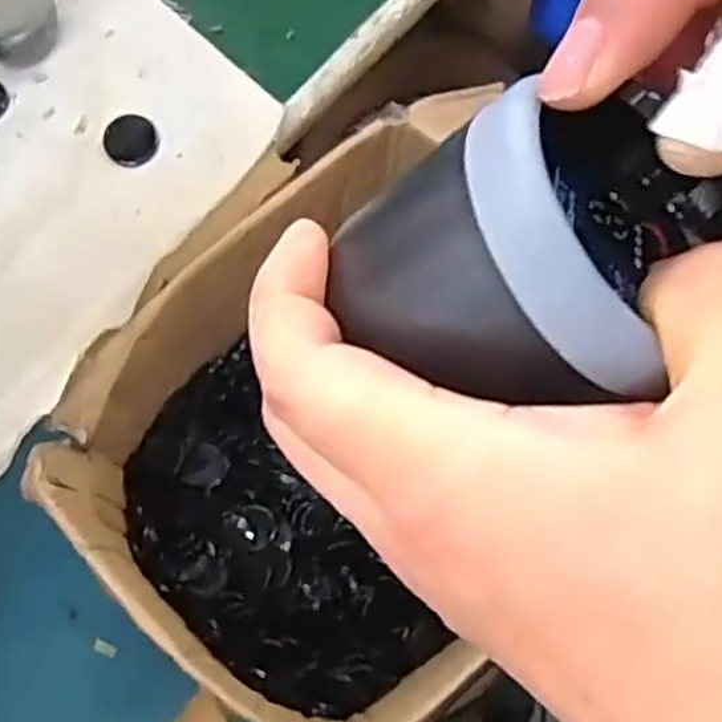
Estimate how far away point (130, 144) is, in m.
0.606
